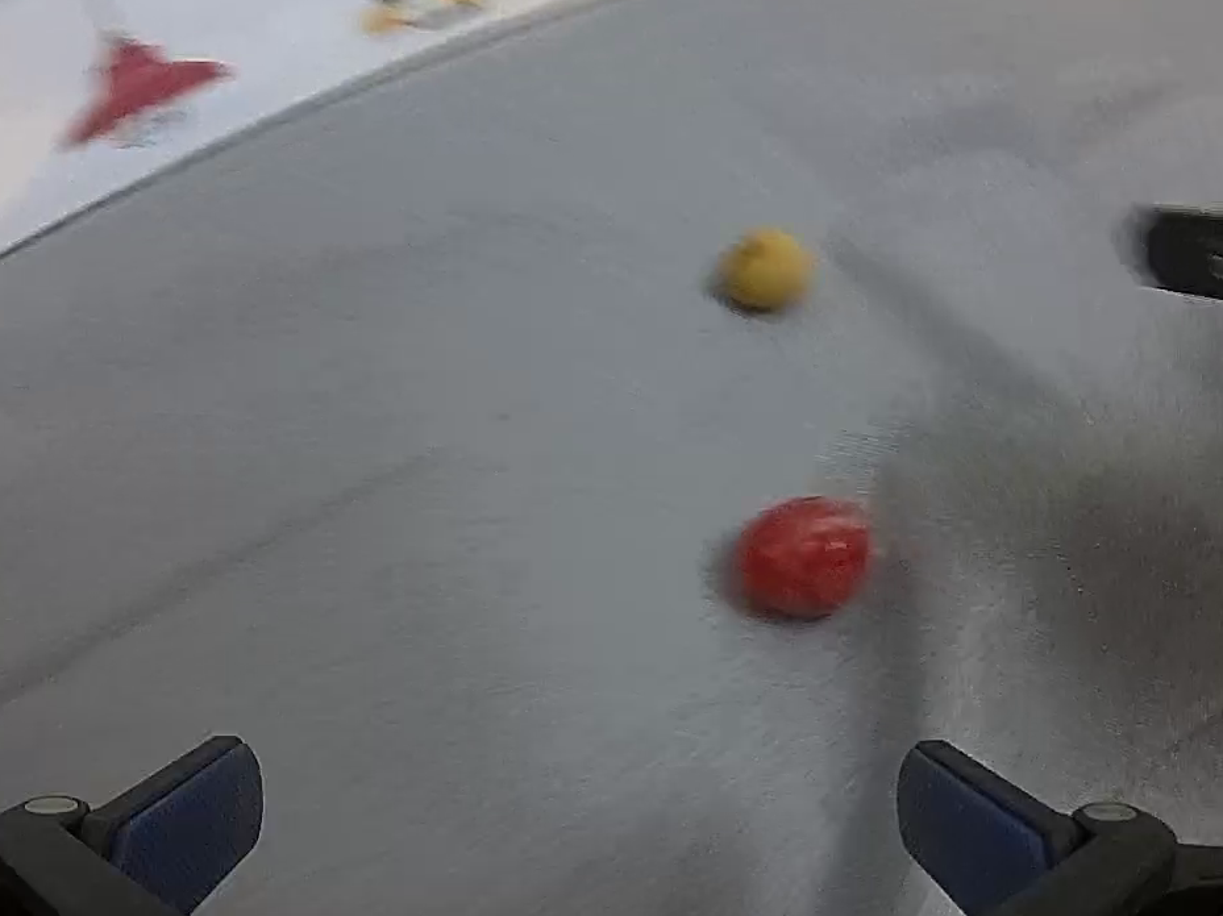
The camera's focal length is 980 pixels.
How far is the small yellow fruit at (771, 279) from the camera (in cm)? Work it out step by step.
Actual span: about 2.6 cm
Opposite edges: (736, 243), (794, 302)
Apparent span = sqrt((794 - 736)^2 + (302 - 243)^2) = 83 px
Distance = focal length * actual span / apparent span = 980 * 2.6 / 83 = 30.7 cm
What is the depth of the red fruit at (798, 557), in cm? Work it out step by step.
Actual span: about 3.3 cm
Opposite edges: (736, 557), (869, 557)
Apparent span = 869 - 736 = 133 px
Distance = focal length * actual span / apparent span = 980 * 3.3 / 133 = 24.3 cm
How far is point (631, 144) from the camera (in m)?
0.350
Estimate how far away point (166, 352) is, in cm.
30.8
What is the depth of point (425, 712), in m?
0.234
